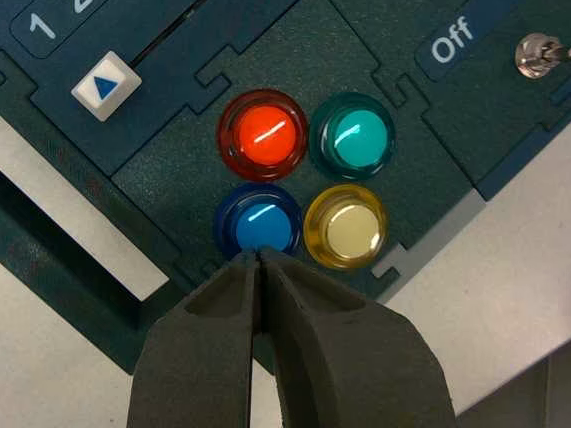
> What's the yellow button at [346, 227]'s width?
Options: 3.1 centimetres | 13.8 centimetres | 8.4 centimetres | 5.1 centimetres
3.1 centimetres
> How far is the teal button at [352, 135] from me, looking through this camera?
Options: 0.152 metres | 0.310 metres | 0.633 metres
0.152 metres
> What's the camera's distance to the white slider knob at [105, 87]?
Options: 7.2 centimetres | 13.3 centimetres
13.3 centimetres
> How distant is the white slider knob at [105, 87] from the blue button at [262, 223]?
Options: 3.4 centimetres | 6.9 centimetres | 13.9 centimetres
6.9 centimetres
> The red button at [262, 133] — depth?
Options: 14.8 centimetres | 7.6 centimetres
14.8 centimetres
